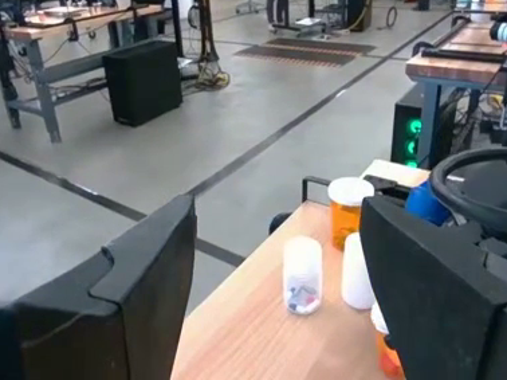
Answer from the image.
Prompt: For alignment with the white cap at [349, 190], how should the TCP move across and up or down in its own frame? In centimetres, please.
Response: 9.4 cm right / 14.3 cm down

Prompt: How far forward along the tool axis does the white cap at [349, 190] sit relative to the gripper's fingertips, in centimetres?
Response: around 30.6 cm

